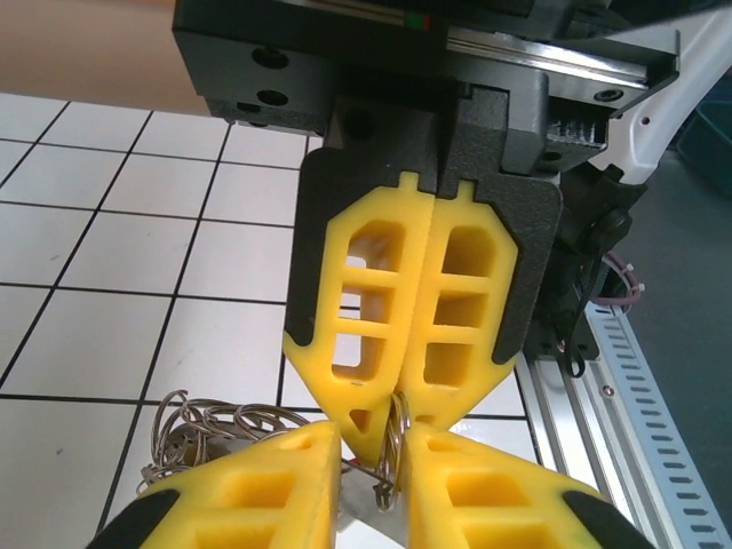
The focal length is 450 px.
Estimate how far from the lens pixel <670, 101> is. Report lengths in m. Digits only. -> 0.307
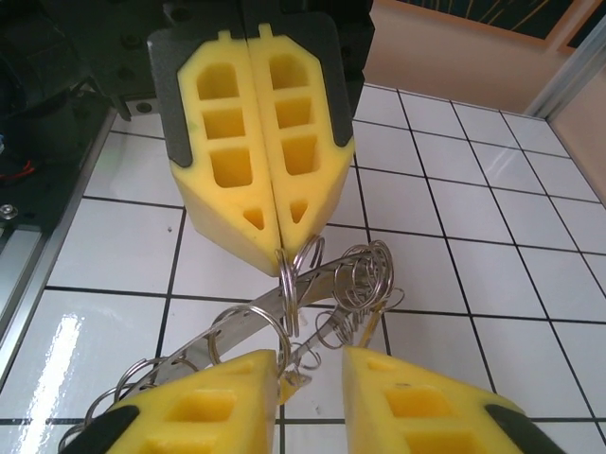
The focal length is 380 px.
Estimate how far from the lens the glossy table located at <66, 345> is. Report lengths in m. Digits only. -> 0.283
